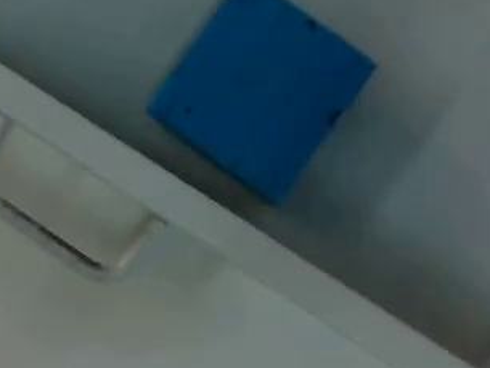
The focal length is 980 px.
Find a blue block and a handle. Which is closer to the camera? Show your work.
Blue block: pixel (264, 82), depth: about 29.0 cm
Handle: pixel (57, 203), depth: about 34.4 cm
Depths: 29.0 < 34.4
Closer: blue block
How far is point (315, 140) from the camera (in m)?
0.290
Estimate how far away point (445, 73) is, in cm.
34.7
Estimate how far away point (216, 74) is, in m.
0.291
